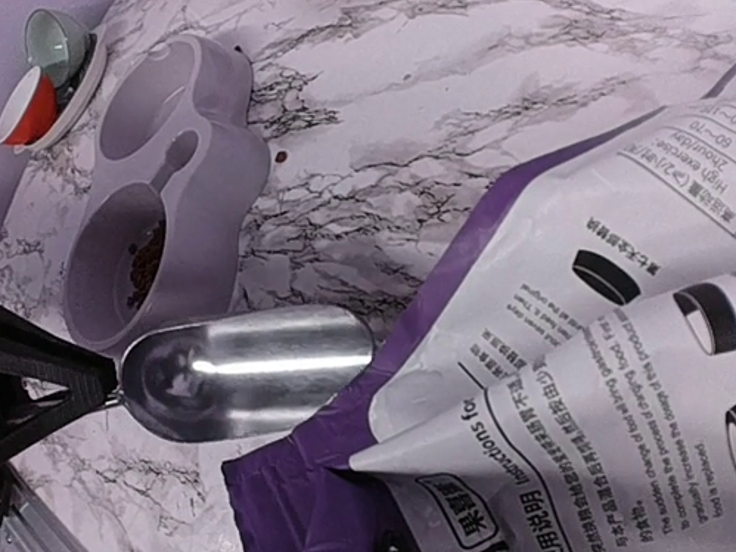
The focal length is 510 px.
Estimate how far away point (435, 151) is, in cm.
29.9
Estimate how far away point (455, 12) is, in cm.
32.4
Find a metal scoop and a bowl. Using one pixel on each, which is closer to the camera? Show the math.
Metal scoop: at (247, 375), depth ≈ 22.3 cm
Bowl: at (31, 111), depth ≈ 51.8 cm
Depths: 22.3 < 51.8
Closer: metal scoop
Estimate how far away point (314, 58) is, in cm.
37.3
